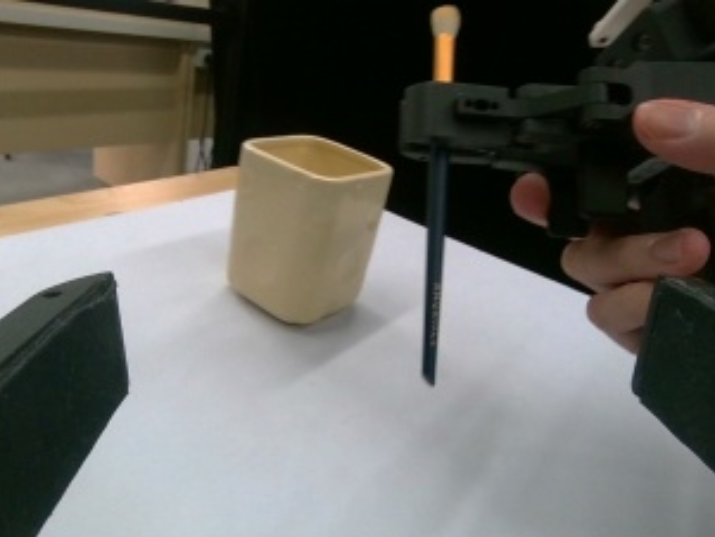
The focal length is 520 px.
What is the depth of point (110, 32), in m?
1.502
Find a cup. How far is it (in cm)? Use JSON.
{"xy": [307, 224], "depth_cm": 31.9}
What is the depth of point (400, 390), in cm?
32.5
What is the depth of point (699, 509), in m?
0.283
